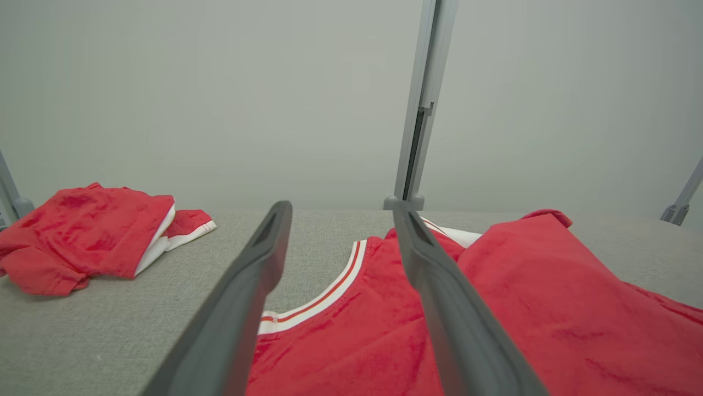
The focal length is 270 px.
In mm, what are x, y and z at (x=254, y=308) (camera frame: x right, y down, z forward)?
(-26, 26, 69)

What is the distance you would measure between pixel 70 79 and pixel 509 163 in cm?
111.3

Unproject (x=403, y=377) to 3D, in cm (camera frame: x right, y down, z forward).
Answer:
(3.4, 11.2, 17.7)

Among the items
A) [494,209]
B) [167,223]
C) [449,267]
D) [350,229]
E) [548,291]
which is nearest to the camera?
[449,267]

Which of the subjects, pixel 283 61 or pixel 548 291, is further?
pixel 283 61

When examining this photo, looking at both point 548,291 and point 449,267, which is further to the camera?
point 548,291

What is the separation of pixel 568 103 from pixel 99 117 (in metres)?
1.185

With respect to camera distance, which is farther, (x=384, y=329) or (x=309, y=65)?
(x=309, y=65)

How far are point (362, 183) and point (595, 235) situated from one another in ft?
1.646

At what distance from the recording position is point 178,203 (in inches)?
27.26

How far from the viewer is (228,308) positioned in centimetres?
6.3

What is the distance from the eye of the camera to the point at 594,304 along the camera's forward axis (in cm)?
21.2

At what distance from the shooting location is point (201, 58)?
0.561 metres

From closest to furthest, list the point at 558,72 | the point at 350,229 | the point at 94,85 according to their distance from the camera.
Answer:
the point at 350,229 → the point at 94,85 → the point at 558,72

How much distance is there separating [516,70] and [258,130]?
0.664m

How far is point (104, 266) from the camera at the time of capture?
0.256 metres

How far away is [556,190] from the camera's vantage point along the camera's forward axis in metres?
0.832

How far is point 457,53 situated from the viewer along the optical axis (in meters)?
0.630

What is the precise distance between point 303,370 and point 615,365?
0.738 ft

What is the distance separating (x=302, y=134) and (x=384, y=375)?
589 millimetres

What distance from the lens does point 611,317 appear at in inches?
8.07

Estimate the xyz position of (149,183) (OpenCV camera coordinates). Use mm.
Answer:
(-519, -69, 664)

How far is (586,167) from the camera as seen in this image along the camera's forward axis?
0.808 metres
